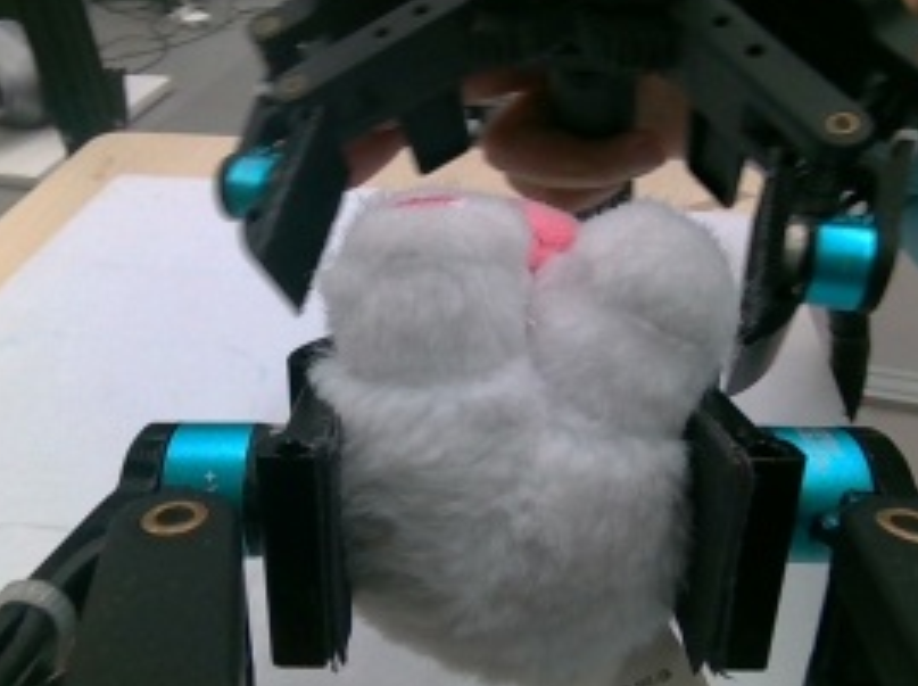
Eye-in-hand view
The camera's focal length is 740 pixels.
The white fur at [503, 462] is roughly 40 mm across.
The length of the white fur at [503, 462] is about 59 mm.
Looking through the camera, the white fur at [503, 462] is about 82 mm away.
